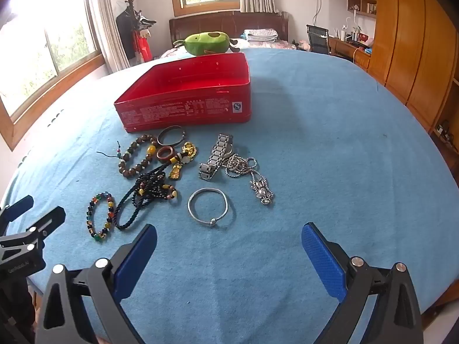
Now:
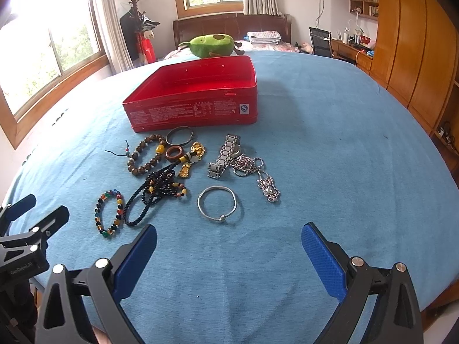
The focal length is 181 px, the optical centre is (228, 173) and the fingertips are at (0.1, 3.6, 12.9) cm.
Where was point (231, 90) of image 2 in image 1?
[223, 87]
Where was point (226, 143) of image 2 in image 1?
[218, 142]
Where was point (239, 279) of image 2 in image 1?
[230, 286]
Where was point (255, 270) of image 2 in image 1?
[247, 276]
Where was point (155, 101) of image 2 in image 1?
[147, 100]
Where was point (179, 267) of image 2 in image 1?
[169, 272]
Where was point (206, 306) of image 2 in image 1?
[197, 313]
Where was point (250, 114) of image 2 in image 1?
[243, 113]
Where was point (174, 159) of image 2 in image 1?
[165, 160]
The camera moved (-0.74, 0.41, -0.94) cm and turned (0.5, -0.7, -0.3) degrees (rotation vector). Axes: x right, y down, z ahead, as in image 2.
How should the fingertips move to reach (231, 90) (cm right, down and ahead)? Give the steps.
Same point in image 1: (223, 87)
Lens distortion: small
Corrected for the turn = (223, 87) rotated by (-0.5, 0.7, 0.3) degrees = (226, 89)
Shift in x = 226 − 231 = -5 px, too small to triangulate
Estimated depth ≈ 25.6 cm
Right of the camera ≈ 0.4 cm
Down from the camera ≈ -12.8 cm
From the fingertips = (right, down, depth) − fingertips = (0.4, -12.8, 25.6) − (0.1, 3.6, 12.9) = (0.3, -16.4, 12.7) cm
Is that point where the fingertips would close? no
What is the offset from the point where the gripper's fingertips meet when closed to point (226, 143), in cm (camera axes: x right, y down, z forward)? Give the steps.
Same point in image 1: (218, 142)
Lens distortion: small
Corrected for the turn = (218, 142) rotated by (-0.5, 0.7, 0.3) degrees = (220, 144)
Shift in x = 220 − 226 = -6 px, too small to triangulate
Estimated depth ≈ 25.8 cm
Right of the camera ≈ -0.4 cm
Down from the camera ≈ -4.4 cm
From the fingertips = (right, down, depth) − fingertips = (-0.4, -4.4, 25.8) − (0.1, 3.6, 12.9) = (-0.5, -8.0, 12.9) cm
Is that point where the fingertips would close? no
